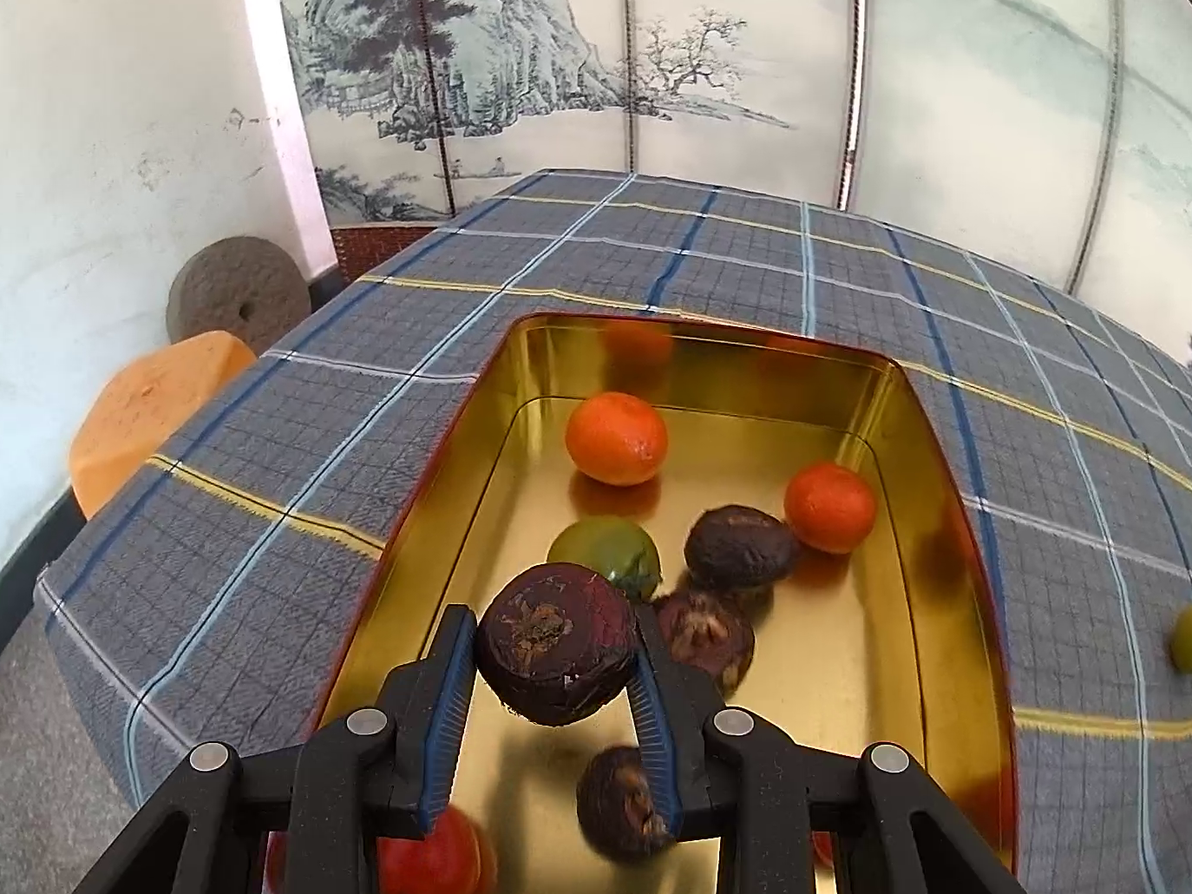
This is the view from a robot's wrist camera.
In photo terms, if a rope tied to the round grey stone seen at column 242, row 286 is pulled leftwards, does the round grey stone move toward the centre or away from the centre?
Away from the centre.
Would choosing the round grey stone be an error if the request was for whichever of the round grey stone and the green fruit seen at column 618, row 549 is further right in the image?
Yes.
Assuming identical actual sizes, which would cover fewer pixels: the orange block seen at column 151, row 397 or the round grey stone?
The round grey stone.
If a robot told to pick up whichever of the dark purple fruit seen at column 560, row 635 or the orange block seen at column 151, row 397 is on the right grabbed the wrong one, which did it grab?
The orange block.
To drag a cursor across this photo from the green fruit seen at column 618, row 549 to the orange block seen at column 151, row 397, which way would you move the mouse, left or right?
Left.
